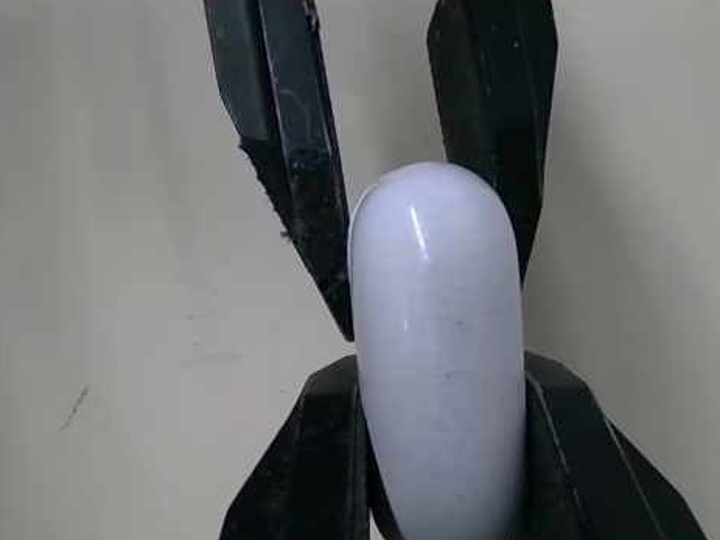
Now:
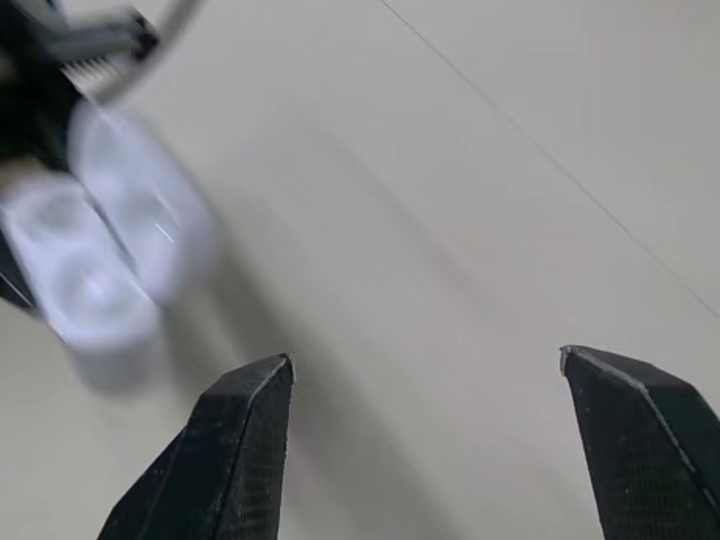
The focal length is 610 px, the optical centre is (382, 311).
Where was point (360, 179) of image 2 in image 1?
[691, 30]
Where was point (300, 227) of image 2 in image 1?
[602, 83]
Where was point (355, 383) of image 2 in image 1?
[646, 313]
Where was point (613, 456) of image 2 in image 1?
on the gripper
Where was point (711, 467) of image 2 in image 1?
on the gripper
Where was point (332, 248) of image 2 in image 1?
[641, 120]
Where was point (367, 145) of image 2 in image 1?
out of view
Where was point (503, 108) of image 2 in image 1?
out of view
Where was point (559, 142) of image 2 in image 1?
out of view
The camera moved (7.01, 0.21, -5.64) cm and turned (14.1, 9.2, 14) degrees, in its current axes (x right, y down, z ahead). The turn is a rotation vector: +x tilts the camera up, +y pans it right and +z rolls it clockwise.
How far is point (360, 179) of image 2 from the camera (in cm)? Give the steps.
In image 1: (691, 30)
Lens distortion: small
With the camera's turn undone = (691, 30) rotated by (-14.1, -9.2, -14) degrees = (509, 160)
Parallax in x = 509 - 360 = 149 px
Pixels from centre = 509 - 382 = 127 px
Depth = (focal length · move right - pixels from centre · move ahead) / parallax = (610 · 7.01 - 127 · (-5.64)) / 149 = (4276.1 - (-716.28)) / 149 = 4992.38 / 149 = 33.5 cm
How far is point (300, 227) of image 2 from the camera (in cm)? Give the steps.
In image 1: (602, 83)
Lens distortion: small
With the camera's turn undone = (602, 83) rotated by (-14.1, -9.2, -14) degrees = (449, 217)
Parallax in x = 449 - 300 = 149 px
Pixels from centre = 449 - 382 = 67 px
Depth = (focal length · move right - pixels from centre · move ahead) / parallax = (610 · 7.01 - 67 · (-5.64)) / 149 = (4276.1 - (-377.88)) / 149 = 4653.98 / 149 = 31.2 cm
